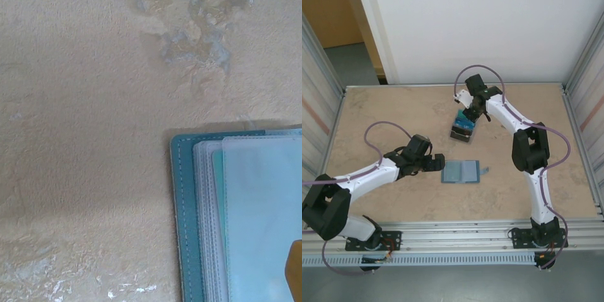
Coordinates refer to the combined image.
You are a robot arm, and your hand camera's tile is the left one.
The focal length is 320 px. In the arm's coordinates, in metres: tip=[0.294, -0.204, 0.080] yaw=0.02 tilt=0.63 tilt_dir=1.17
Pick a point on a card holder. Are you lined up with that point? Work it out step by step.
Card holder: at (256, 233)
Going straight down, the gripper lands at: (87, 226)
Gap right in the picture ≈ 0.088 m
Gap up in the picture ≈ -0.006 m
Picture right, in the arm's axes = (cos(yaw), sin(yaw)) = (cos(0.02), sin(0.02)) = (1.000, 0.020)
Picture up, in the arm's axes = (-sin(yaw), cos(yaw)) = (-0.020, 1.000)
Move = gap right * picture right + gap up * picture up = 0.088 * (1.000, 0.020) + (-0.006) * (-0.020, 1.000) = (0.088, -0.004) m
Goal = tip + move = (0.294, -0.204) + (0.088, -0.004) = (0.382, -0.208) m
Distance to move = sqrt(0.088^2 + (-0.004)^2) = 0.088 m
Lined up (within 0.02 m)? 0.088 >= 0.02, so no
